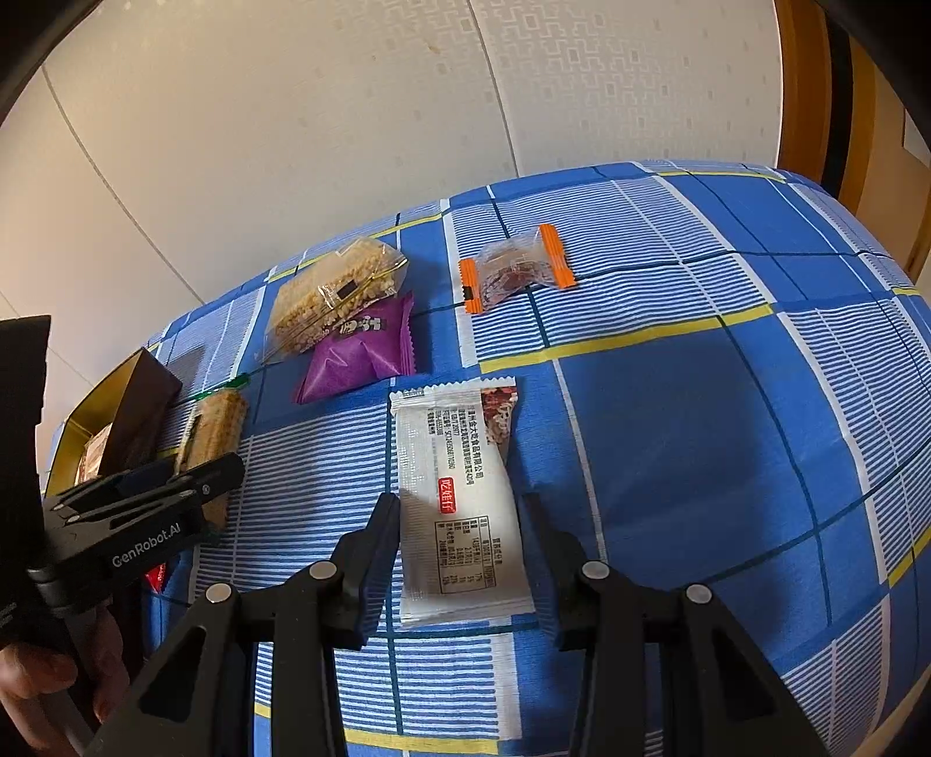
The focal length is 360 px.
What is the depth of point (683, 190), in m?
0.193
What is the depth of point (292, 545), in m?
0.142
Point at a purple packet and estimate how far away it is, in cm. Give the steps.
Position in the image: (373, 348)
Opposite edges: (346, 320), (363, 385)
Size in the image = sqrt((363 - 346)**2 + (385 - 320)**2) = 67 px
Physical size ~ 3.2 cm
Depth = focal length * physical size / size in the image = 360 * 3.2 / 67 = 17.2 cm
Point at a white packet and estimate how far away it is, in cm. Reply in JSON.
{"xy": [460, 532], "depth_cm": 10.9}
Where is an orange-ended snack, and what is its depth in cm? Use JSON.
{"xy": [505, 266], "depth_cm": 17.1}
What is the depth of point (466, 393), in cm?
13.8
